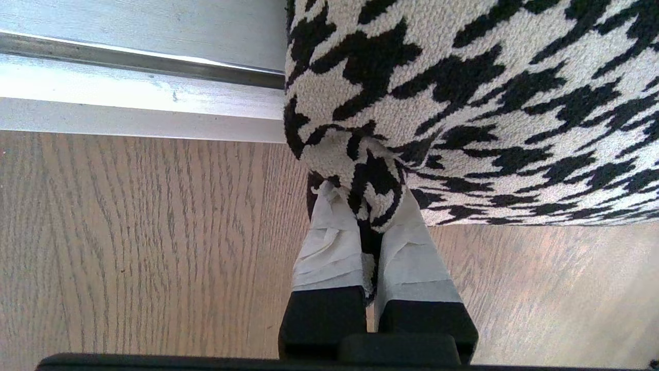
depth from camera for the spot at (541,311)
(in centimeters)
roughly 63.6 cm
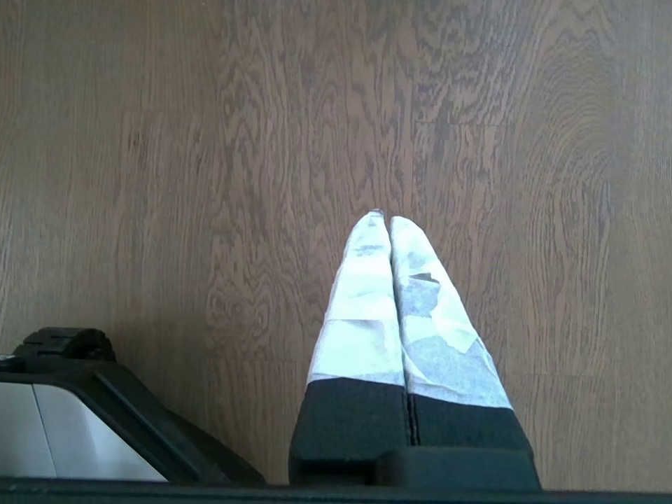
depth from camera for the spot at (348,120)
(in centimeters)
roughly 58.4 cm
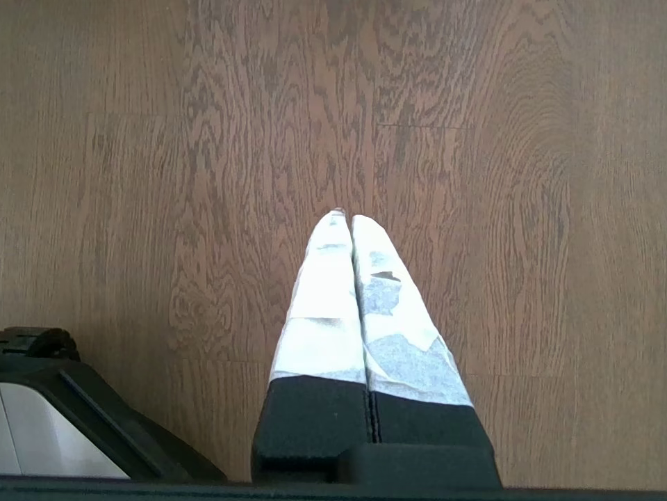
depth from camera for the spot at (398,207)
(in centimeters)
roughly 58.9 cm
